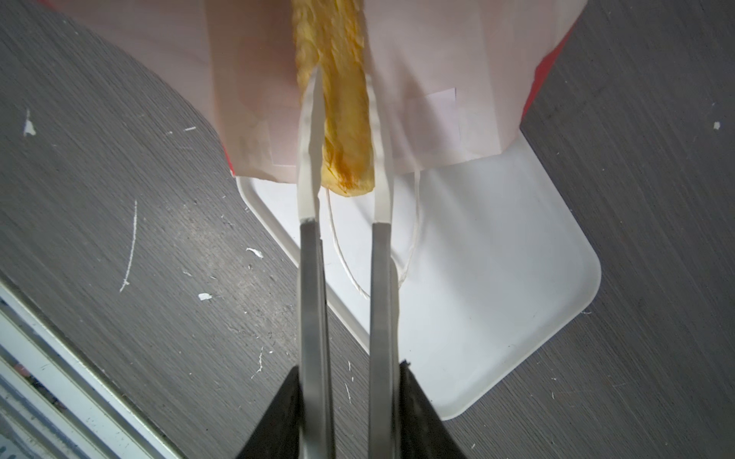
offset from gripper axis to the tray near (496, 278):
right 144mm and down 63mm
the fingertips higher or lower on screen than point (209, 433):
higher
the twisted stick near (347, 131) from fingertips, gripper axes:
left 0mm, up 67mm and forward 113mm
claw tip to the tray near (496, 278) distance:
212mm
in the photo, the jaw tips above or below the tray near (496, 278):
below
